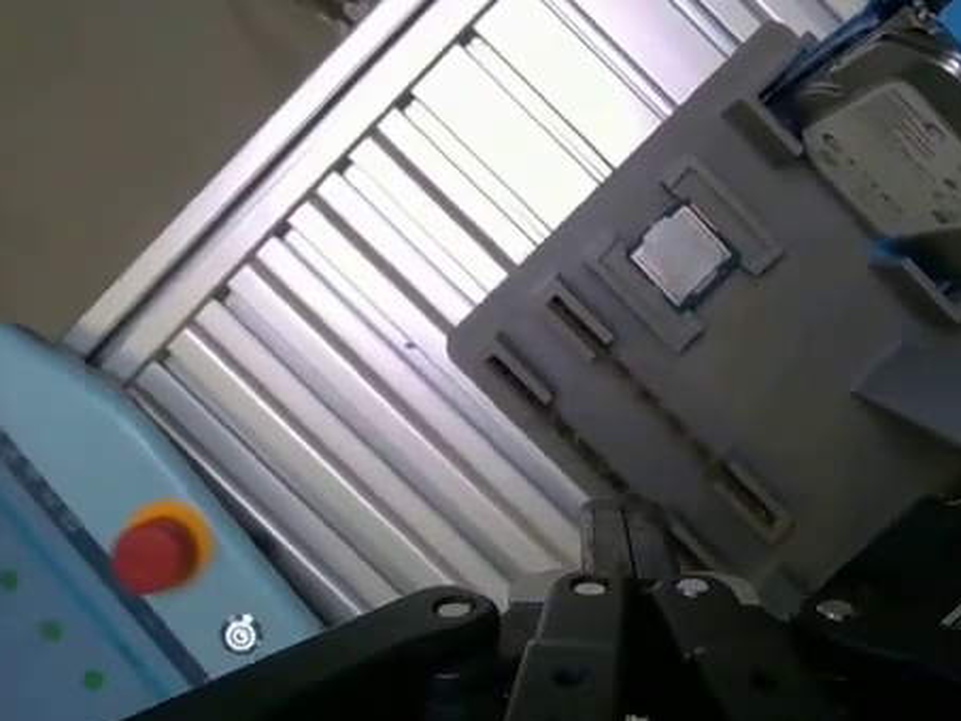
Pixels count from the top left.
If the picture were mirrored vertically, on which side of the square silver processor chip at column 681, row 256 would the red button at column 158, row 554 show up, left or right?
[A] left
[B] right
[A]
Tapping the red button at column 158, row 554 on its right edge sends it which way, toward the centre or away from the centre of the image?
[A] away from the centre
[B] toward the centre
[A]
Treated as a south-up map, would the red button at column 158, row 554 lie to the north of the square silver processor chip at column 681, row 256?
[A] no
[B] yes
[B]
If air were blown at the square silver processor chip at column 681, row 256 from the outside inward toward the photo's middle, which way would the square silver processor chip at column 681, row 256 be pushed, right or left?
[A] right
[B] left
[B]
